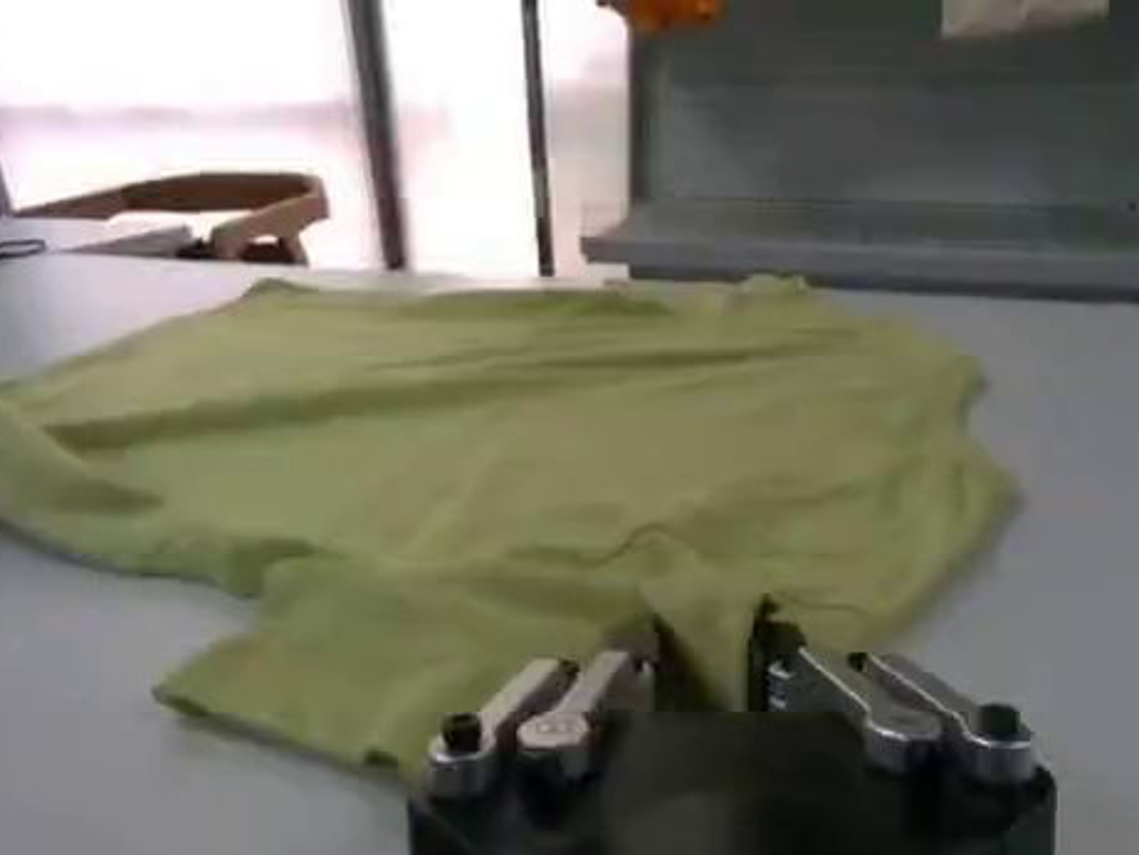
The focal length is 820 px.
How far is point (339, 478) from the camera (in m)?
0.331
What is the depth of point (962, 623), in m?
0.242
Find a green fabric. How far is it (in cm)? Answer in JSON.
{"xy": [473, 473], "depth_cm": 33.4}
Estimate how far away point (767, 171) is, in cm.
147.4
